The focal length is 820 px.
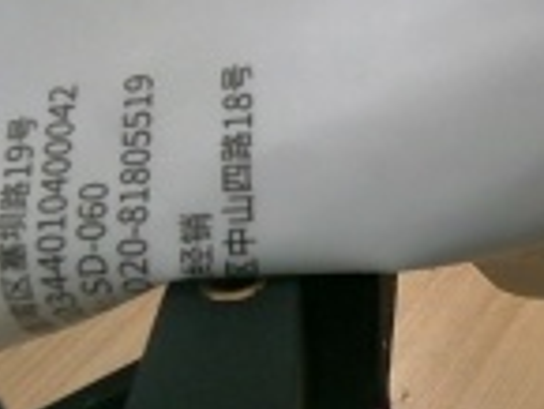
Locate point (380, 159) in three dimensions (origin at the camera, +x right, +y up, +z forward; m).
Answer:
(0.008, 0.003, 0.061)

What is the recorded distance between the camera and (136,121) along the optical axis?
6.5 cm

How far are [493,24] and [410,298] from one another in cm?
19.4

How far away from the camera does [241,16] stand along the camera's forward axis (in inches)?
2.52

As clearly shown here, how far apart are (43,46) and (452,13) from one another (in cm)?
3.3

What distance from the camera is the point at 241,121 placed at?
0.206ft

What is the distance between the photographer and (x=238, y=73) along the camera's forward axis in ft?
0.21

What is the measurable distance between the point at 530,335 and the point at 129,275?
0.609 ft

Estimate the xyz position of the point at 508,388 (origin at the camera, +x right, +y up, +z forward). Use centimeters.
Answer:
(6.4, -5.0, 21.8)

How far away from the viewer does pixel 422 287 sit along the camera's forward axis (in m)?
0.25

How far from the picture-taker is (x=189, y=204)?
0.06m

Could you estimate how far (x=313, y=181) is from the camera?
62 mm

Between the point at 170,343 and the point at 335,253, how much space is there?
1.4 centimetres

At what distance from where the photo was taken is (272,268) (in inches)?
2.63

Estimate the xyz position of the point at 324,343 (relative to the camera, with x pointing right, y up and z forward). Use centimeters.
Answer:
(0.5, -1.2, 7.3)

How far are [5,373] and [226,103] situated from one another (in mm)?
195

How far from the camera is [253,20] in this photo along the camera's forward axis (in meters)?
0.06

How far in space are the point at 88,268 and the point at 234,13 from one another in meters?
0.02
